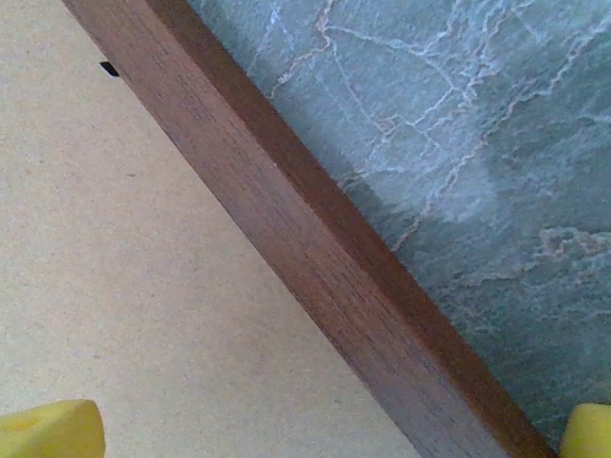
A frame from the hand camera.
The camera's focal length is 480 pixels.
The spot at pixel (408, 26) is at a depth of 87 millimetres.
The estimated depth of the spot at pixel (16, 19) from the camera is 130 millimetres.
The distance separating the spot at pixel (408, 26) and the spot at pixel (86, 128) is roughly 86 millimetres.
